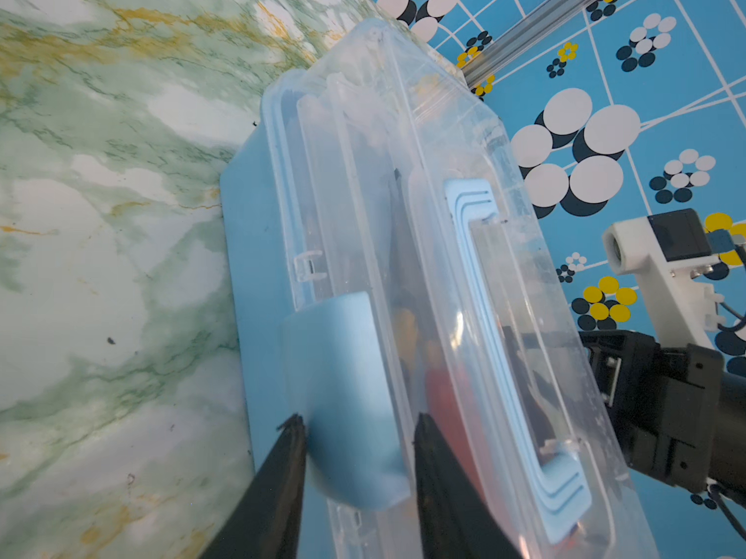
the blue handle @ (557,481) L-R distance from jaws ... right: 70 millimeters
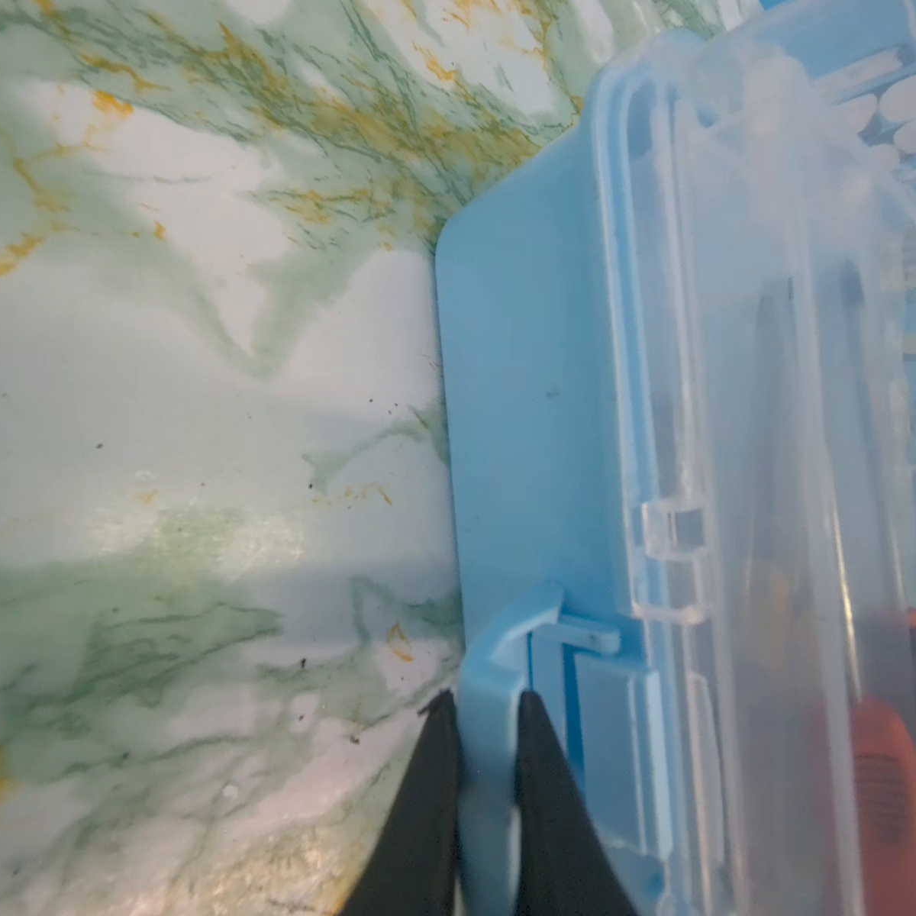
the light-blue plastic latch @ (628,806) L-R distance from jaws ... right: 27 millimeters
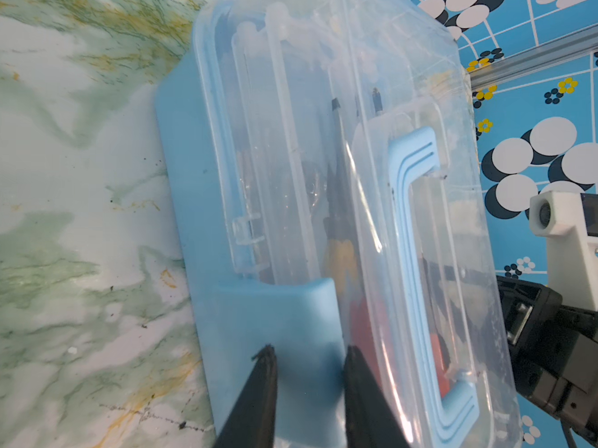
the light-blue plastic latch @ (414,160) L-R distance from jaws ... right: 45 millimeters
